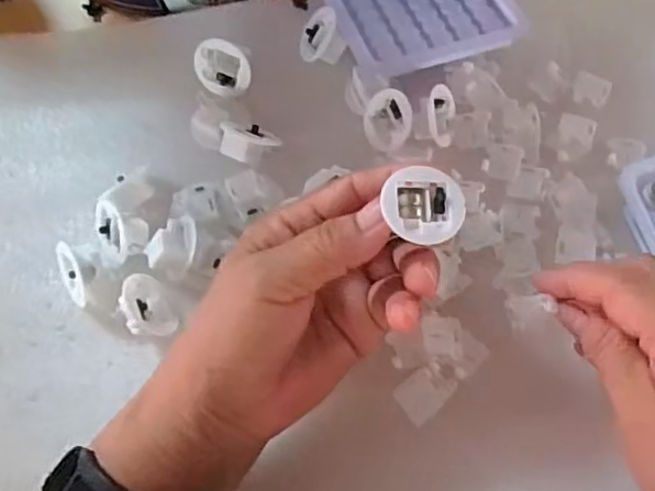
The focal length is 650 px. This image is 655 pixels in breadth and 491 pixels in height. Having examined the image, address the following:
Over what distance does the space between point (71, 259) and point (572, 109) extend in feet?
0.891

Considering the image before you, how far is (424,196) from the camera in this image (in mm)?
253

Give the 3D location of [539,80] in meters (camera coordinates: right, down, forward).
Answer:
(0.124, -0.096, 0.362)

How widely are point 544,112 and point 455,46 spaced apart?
0.204ft

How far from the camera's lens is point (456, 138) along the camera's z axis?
0.352 metres

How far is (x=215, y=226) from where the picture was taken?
0.340 meters

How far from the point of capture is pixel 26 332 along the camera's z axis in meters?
0.344

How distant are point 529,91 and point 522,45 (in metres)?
0.034

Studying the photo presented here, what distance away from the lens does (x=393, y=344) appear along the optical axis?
1.030 ft

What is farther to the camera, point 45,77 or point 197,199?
point 45,77

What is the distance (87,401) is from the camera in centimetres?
33.9

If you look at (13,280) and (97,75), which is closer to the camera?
(13,280)

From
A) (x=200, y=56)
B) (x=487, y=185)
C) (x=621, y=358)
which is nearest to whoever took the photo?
(x=621, y=358)

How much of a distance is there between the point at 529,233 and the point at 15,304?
10.27 inches

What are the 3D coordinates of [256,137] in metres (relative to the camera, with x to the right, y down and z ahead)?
(-0.036, -0.058, 0.358)

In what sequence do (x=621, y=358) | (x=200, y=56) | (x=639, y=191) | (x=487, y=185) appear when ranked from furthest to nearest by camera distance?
(x=200, y=56) → (x=487, y=185) → (x=639, y=191) → (x=621, y=358)

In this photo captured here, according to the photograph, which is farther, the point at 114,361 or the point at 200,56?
the point at 200,56

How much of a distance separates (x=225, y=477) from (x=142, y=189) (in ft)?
0.530

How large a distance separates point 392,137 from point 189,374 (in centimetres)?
16.5

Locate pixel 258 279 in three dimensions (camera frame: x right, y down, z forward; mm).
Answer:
(-24, 13, 250)

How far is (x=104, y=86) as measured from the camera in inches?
15.77

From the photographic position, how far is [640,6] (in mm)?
376

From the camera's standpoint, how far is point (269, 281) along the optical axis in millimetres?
247
